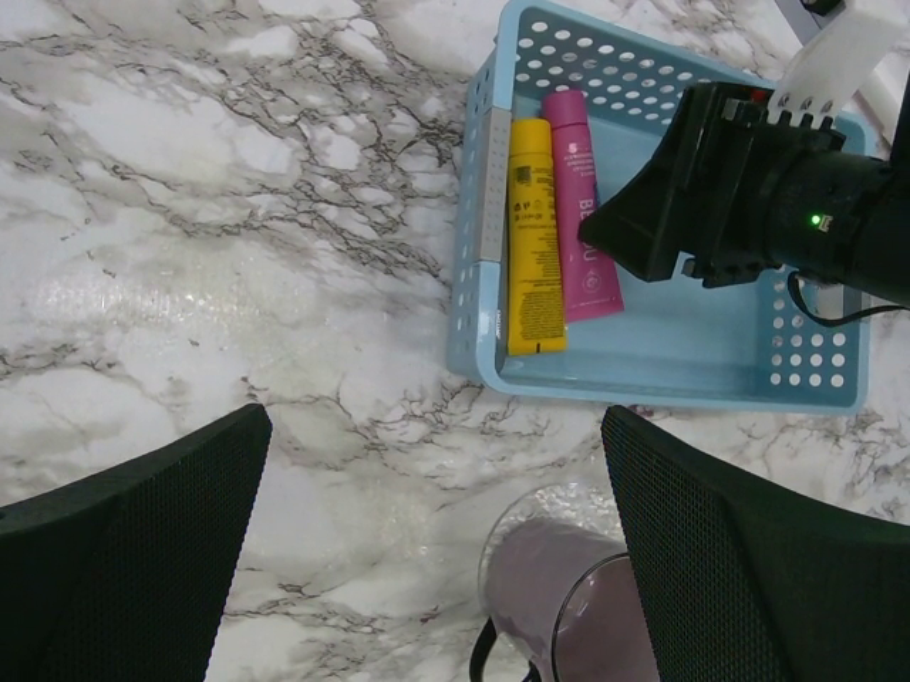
Would someone who claims the pink tube at column 592, row 294 lies right of the image centre be mistaken? Return JSON. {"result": "no"}
For someone behind the camera facing the same way, is the blue basket at column 687, row 344 on their left-hand side? Return JSON. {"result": "no"}
